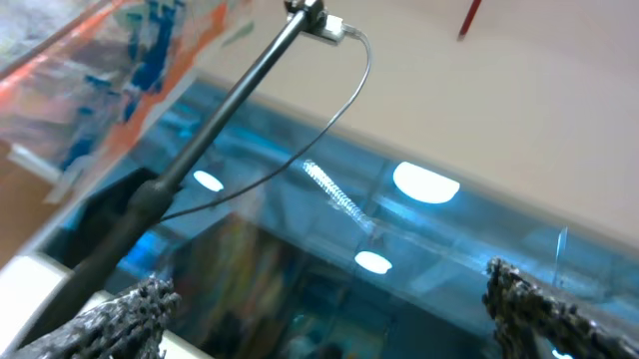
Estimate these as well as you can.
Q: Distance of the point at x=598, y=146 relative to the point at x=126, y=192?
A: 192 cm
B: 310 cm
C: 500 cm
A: A
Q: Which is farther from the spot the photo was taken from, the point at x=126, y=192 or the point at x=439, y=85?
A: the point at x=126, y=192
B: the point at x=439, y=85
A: B
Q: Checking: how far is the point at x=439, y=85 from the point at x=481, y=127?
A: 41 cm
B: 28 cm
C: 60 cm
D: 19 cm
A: B
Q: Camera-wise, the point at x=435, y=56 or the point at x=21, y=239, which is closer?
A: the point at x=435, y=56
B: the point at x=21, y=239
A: B
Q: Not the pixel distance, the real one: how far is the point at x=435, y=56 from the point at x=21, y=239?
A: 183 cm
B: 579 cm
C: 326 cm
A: A
